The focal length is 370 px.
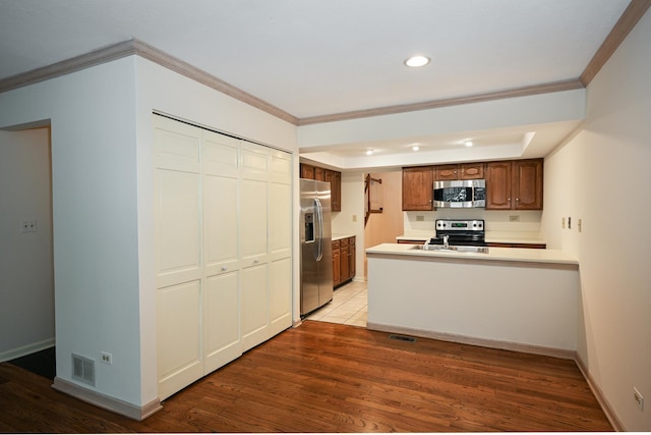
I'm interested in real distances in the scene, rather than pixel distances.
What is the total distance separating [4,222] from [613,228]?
15.7ft

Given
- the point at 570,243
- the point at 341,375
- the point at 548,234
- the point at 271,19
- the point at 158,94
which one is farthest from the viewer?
the point at 548,234

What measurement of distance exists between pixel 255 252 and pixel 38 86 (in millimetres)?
2178

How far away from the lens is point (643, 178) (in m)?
1.89

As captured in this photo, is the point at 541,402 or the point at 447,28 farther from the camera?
the point at 541,402

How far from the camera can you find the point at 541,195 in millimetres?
5398

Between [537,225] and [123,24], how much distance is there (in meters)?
5.87

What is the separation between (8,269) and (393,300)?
147 inches

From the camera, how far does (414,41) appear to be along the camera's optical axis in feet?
7.62

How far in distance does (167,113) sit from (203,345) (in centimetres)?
181

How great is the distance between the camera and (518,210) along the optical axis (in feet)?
18.7

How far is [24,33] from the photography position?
84.9 inches

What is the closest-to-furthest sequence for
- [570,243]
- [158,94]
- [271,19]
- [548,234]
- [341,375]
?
[271,19]
[158,94]
[341,375]
[570,243]
[548,234]

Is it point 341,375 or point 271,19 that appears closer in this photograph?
point 271,19

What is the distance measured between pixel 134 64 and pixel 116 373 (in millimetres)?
2035

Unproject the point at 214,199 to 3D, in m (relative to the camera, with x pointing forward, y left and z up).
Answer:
(3.05, 0.93, 0.15)

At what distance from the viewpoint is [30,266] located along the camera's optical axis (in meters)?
3.46

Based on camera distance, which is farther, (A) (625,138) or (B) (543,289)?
(B) (543,289)

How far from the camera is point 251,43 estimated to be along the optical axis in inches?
91.7

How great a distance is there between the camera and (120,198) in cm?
241

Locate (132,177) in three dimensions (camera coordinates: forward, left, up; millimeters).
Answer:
(2354, 1238, 255)

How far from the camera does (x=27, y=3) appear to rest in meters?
1.86

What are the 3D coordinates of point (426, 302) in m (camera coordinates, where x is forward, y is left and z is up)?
(3.98, -1.10, -0.92)
